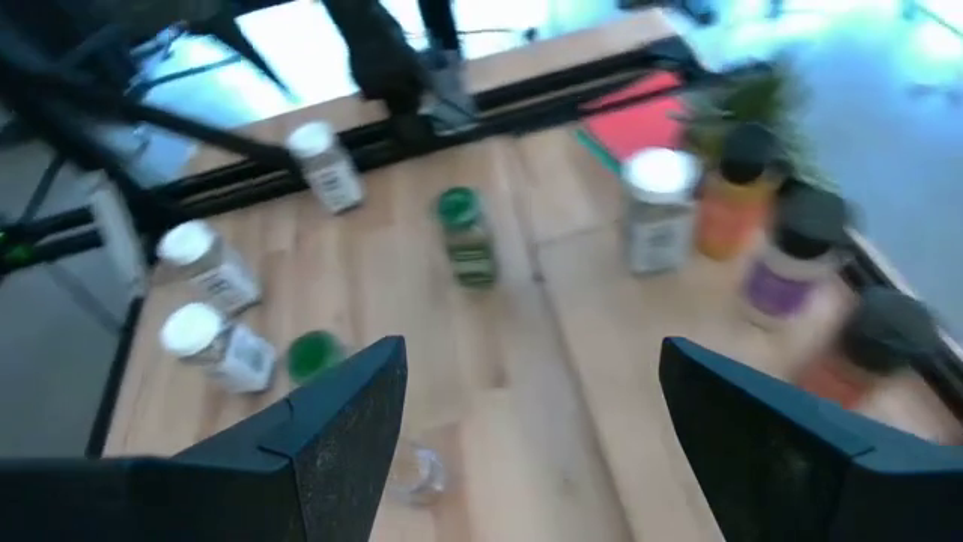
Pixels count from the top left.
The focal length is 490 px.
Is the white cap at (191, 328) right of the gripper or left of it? Left.
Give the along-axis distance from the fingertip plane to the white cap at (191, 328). 267 millimeters.
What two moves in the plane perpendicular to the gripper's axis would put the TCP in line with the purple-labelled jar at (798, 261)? 186 millimeters to the right; 46 millimeters down.
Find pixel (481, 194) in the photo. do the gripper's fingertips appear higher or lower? Lower.
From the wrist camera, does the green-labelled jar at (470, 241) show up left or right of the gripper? Left.
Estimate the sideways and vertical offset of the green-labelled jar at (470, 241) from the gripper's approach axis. 29 millimeters to the left; 72 millimeters down.
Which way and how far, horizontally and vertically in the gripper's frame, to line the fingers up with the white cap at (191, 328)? 261 millimeters to the left; 130 millimeters down.
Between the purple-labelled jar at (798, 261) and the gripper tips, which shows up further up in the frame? The purple-labelled jar at (798, 261).
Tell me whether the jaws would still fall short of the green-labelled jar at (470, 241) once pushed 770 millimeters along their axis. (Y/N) N.
